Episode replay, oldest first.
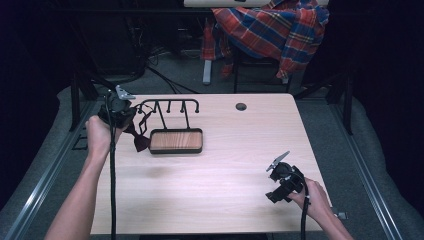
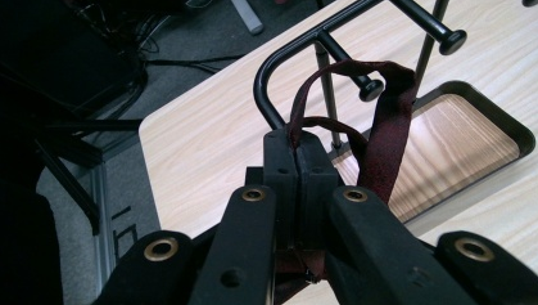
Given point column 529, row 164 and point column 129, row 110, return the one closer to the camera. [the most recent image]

Point column 529, row 164.

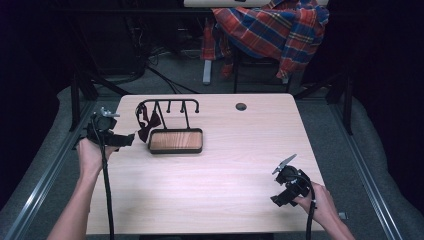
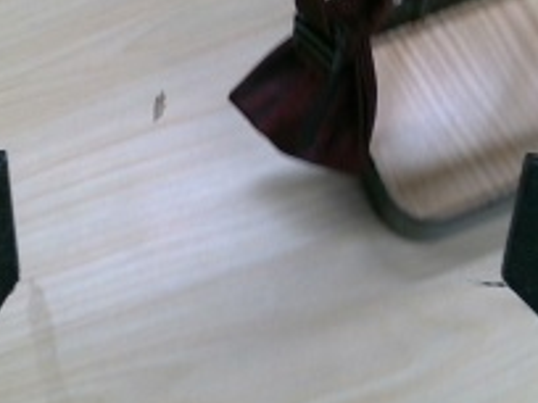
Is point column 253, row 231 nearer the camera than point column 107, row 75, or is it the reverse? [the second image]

Point column 253, row 231.

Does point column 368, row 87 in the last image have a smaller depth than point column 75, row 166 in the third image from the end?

Yes.

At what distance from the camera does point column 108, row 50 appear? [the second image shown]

1.25 m.

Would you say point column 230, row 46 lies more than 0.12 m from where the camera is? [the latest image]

Yes.

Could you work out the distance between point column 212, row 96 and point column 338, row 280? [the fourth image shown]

0.11 m.

